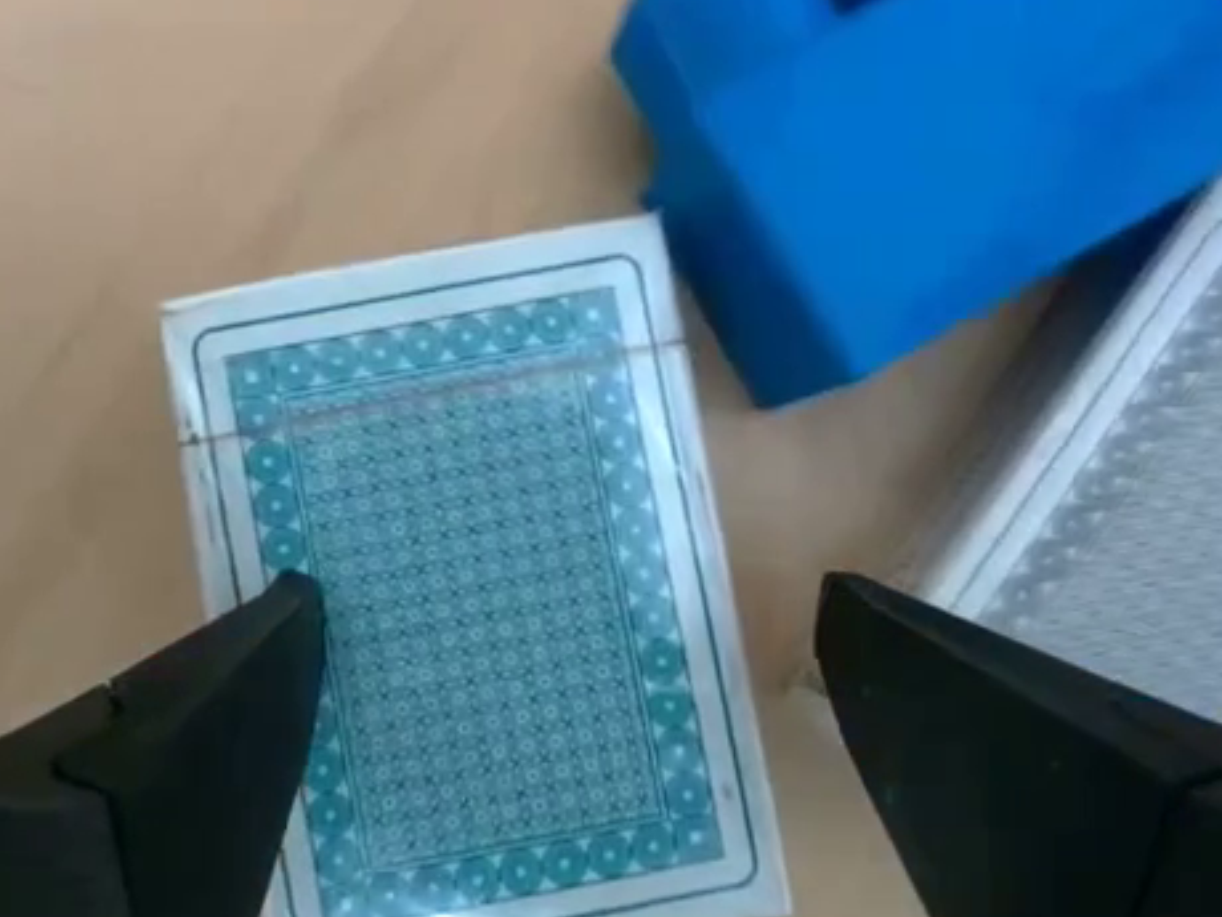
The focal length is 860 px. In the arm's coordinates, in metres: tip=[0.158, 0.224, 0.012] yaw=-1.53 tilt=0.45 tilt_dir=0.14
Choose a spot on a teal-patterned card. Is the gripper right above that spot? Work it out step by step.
Teal-patterned card: pixel (479, 591)
Where the gripper would land: (567, 610)
Gap right in the picture ≈ -0.011 m
Gap up in the picture ≈ 0.002 m
Picture right, in the arm's axes = (cos(yaw), sin(yaw)) = (cos(-1.53), sin(-1.53)) = (0.041, -0.999)
Picture up, in the arm's axes = (-sin(yaw), cos(yaw)) = (0.999, 0.041)
Move = gap right × picture right + gap up × picture up = -0.011 × (0.041, -0.999) + 0.002 × (0.999, 0.041) = (0.002, 0.011) m
Target = tip + move = (0.158, 0.224) + (0.002, 0.011) = (0.160, 0.235) m
Distance to move = √(0.002² + 0.011²) = 0.011 m
Lined up (within 0.02 m)? 0.011 < 0.02, so yes
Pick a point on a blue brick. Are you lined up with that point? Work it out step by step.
Blue brick: pixel (933, 139)
Where the gripper would land: (567, 610)
Gap right in the picture ≈ 0.042 m
Gap up in the picture ≈ 0.055 m
Picture right, in the arm's axes = (cos(yaw), sin(yaw)) = (cos(-1.53), sin(-1.53)) = (0.041, -0.999)
Picture up, in the arm's axes = (-sin(yaw), cos(yaw)) = (0.999, 0.041)
Move = gap right × picture right + gap up × picture up = 0.042 × (0.041, -0.999) + 0.055 × (0.999, 0.041) = (0.057, -0.040) m
Target = tip + move = (0.158, 0.224) + (0.057, -0.040) = (0.215, 0.184) m
Distance to move = √(0.057² + (-0.040)²) = 0.070 m
Lined up (within 0.02 m)? 0.070 ≥ 0.02, so no
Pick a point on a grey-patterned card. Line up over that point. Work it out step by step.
Grey-patterned card: pixel (1154, 485)
Where the gripper would land: (567, 610)
Gap right in the picture ≈ 0.083 m
Gap up in the picture ≈ 0.017 m
Picture right, in the arm's axes = (cos(yaw), sin(yaw)) = (cos(-1.53), sin(-1.53)) = (0.041, -0.999)
Picture up, in the arm's axes = (-sin(yaw), cos(yaw)) = (0.999, 0.041)
Move = gap right × picture right + gap up × picture up = 0.083 × (0.041, -0.999) + 0.017 × (0.999, 0.041) = (0.020, -0.082) m
Target = tip + move = (0.158, 0.224) + (0.020, -0.082) = (0.178, 0.142) m
Distance to move = √(0.020² + (-0.082)²) = 0.084 m
Lined up already (within 0.02 m)? 0.084 ≥ 0.02, so no
